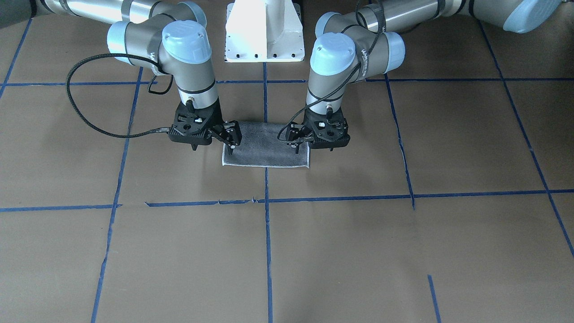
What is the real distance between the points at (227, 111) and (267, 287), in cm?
51.7
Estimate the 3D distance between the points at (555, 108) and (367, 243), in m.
0.804
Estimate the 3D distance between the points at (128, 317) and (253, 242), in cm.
32.6
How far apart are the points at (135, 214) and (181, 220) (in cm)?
12.1
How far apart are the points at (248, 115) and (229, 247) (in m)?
0.392
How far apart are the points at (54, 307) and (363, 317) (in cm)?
71.5
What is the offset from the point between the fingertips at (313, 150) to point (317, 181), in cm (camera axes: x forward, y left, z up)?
4.4, -1.5, -8.4
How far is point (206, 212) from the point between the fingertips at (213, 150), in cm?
16.8
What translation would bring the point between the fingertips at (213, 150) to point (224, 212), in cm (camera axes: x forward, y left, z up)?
3.6, -2.1, -16.4
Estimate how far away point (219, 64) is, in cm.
101.6
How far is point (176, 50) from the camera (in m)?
0.515
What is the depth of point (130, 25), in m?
0.554
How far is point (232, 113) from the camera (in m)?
0.940
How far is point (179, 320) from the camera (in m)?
0.711
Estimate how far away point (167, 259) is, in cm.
76.1
